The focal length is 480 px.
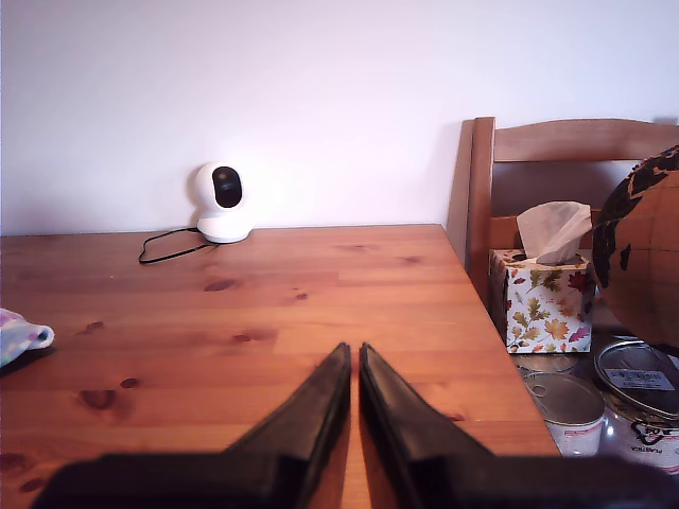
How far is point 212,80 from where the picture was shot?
716 mm

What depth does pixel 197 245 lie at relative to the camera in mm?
768

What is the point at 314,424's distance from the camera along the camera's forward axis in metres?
0.087

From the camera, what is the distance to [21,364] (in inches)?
18.22

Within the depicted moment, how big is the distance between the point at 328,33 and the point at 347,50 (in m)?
0.035

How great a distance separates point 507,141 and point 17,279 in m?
0.732

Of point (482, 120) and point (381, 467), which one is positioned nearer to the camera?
point (381, 467)

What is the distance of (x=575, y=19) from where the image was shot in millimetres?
700

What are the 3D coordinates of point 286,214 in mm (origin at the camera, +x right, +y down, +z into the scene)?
(-97, -66, 797)

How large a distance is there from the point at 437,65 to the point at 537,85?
15.5cm

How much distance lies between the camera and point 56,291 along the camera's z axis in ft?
2.031

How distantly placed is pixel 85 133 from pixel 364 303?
1.672 feet

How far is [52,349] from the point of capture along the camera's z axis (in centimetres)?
48.7

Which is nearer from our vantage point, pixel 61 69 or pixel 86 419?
pixel 86 419

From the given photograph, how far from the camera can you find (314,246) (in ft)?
2.491

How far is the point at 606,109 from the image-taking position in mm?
748

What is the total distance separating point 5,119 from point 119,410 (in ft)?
1.859

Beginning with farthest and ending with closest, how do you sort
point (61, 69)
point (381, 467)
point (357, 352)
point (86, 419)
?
point (61, 69) > point (86, 419) > point (357, 352) > point (381, 467)

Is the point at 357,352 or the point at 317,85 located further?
the point at 317,85

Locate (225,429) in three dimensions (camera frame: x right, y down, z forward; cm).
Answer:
(-9.3, 13.6, 37.4)

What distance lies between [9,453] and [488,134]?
0.689 metres

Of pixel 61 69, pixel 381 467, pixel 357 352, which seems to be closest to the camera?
pixel 381 467

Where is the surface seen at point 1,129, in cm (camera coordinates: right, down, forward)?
(-51.9, -18.8, 73.0)
